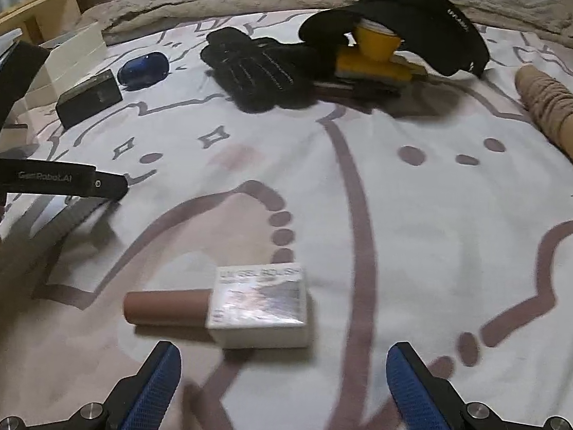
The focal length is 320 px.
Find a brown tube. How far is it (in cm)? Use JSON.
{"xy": [166, 307], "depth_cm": 13.2}
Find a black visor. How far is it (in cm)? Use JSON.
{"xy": [415, 21], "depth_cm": 20.8}
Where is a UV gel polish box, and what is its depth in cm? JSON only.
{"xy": [260, 304], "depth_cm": 12.3}
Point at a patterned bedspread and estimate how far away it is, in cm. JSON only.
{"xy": [436, 268], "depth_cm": 14.1}
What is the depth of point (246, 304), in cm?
12.4
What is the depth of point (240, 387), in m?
0.121
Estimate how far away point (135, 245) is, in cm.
17.8
